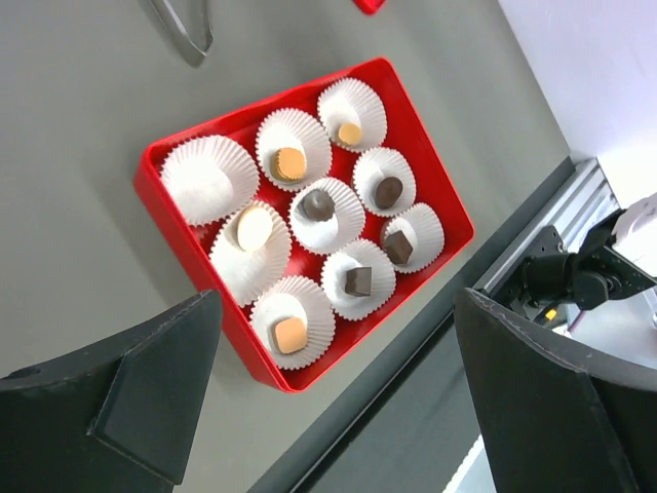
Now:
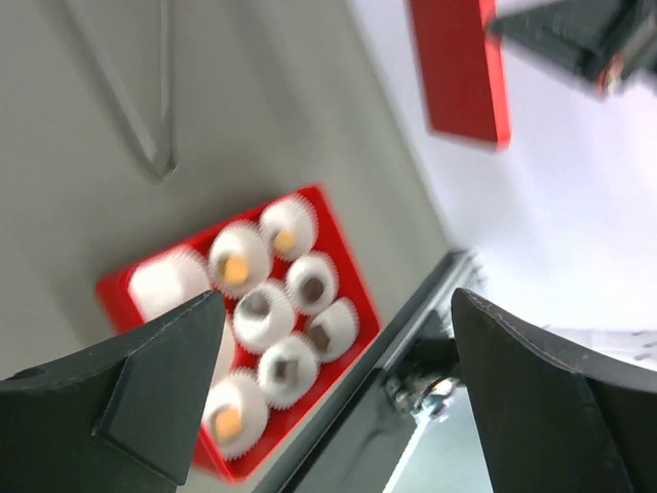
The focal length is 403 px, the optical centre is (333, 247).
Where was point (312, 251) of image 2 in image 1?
[385, 144]
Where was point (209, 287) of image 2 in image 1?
[260, 181]
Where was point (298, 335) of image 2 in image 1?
[371, 240]
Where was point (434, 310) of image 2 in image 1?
[551, 226]
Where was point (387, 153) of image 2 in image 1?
[482, 35]
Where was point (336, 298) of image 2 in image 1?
[418, 200]
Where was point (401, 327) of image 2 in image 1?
[507, 243]
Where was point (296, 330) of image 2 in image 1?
[368, 234]
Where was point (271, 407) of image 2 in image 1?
[340, 316]
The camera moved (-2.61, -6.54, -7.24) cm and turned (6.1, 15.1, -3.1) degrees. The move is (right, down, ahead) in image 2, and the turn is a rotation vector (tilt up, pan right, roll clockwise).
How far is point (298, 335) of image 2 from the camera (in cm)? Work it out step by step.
Match in image 1: (371, 240)
Lens distortion: small
Without the rotation = (371, 240) rotated by (-6.1, -15.1, 3.1) degrees = (263, 283)
Parallax in y = 283 - 335 = -52 px
Pixels from centre = 283 - 247 = 36 px
Depth = (focal length · move down - pixels from centre · move ahead) / parallax = (403 · (-6.54) - 36 · (-7.24)) / (-52) = (-2635.62 - (-260.64)) / (-52) = -2374.98 / (-52) = 45.7 cm
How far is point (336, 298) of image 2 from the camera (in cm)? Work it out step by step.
Match in image 1: (418, 200)
Lens distortion: small
Without the rotation = (418, 200) rotated by (-6.1, -15.1, 3.1) degrees = (311, 246)
Parallax in y = 246 - 298 = -52 px
Pixels from centre = 246 - 247 = -1 px
Depth = (focal length · move down - pixels from centre · move ahead) / parallax = (403 · (-6.54) - (-1) · (-7.24)) / (-52) = (-2635.62 - 7.24) / (-52) = -2642.86 / (-52) = 50.8 cm
